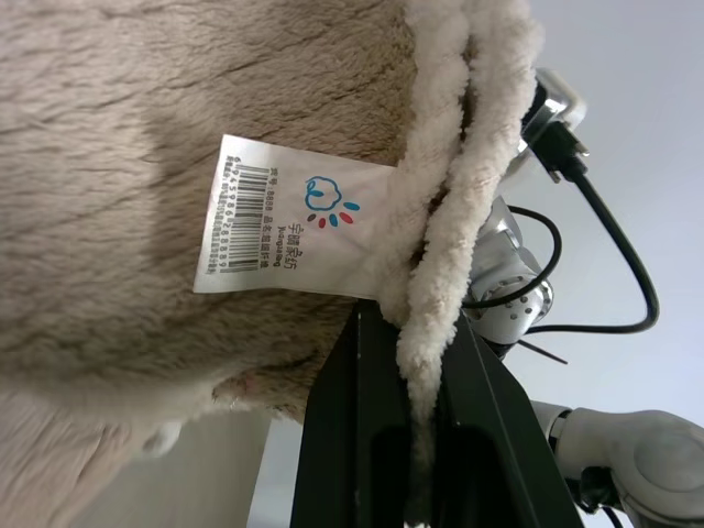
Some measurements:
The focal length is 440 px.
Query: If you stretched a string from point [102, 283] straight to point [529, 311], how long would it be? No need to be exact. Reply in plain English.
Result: Roughly 30 centimetres in a straight line.
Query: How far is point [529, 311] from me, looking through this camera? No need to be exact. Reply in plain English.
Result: Estimated at 32 centimetres.
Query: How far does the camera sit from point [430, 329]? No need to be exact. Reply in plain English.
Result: 7 centimetres from the camera.
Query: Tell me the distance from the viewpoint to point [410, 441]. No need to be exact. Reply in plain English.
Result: About 6 centimetres from the camera.
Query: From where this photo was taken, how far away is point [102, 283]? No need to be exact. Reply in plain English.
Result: The camera is 8 centimetres from point [102, 283].
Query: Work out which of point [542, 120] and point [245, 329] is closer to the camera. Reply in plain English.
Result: Point [245, 329] is closest.
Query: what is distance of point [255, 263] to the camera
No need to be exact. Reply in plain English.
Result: 9 centimetres from the camera.
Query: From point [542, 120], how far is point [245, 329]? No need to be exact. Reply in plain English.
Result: Roughly 19 centimetres in a straight line.
